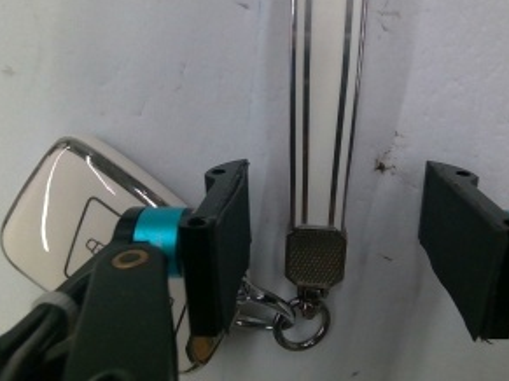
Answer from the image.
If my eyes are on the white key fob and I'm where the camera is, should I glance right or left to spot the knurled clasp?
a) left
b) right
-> b
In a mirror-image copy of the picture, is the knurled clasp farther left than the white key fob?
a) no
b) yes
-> b
